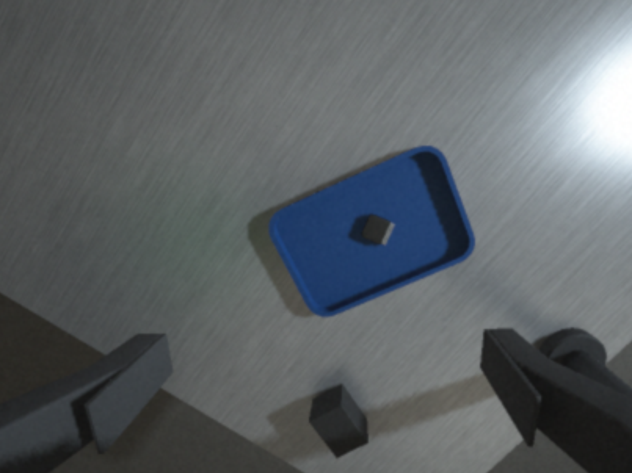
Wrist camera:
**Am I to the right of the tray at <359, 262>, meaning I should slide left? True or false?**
false

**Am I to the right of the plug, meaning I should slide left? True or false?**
false

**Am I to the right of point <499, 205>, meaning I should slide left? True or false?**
false

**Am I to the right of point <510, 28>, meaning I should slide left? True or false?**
false

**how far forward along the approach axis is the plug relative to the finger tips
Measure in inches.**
approximately 11.5 inches

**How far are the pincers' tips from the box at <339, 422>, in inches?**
approximately 15.3 inches

